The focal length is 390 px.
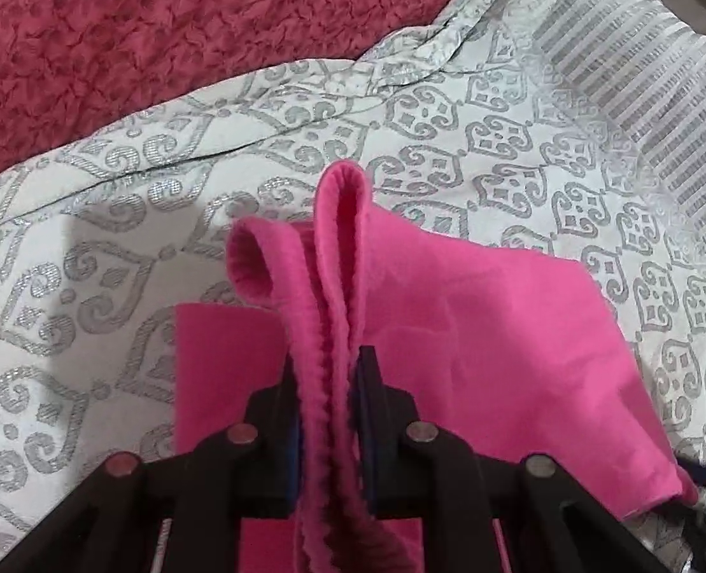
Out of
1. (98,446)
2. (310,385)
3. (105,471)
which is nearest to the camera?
(105,471)

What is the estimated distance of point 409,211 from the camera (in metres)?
0.281

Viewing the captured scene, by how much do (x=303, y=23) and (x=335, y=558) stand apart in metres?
0.383

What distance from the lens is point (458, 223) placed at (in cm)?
28.6

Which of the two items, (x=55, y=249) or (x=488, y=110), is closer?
(x=55, y=249)

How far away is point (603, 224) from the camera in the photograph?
328 millimetres

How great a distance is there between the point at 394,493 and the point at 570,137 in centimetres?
47.5

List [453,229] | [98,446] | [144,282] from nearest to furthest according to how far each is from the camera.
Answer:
[98,446] < [144,282] < [453,229]

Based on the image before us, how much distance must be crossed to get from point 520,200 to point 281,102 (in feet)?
0.743

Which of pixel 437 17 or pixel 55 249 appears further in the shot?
pixel 437 17

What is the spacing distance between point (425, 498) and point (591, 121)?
500 mm

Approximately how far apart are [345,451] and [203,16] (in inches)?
12.23

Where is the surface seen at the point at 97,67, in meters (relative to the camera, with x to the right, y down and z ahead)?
(-0.189, -0.162, 0.210)

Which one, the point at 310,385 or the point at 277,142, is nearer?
the point at 310,385

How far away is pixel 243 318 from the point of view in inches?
7.50

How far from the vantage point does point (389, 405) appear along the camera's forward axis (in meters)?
0.095

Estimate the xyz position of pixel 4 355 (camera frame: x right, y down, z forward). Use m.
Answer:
(-0.213, 0.046, 0.166)

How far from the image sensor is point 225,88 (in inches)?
11.41

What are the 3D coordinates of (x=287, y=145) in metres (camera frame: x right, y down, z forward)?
(-0.051, -0.112, 0.292)

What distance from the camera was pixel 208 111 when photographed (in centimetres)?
27.2

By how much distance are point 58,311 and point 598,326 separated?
35.8cm

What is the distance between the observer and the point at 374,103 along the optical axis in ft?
1.163

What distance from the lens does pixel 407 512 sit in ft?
0.239
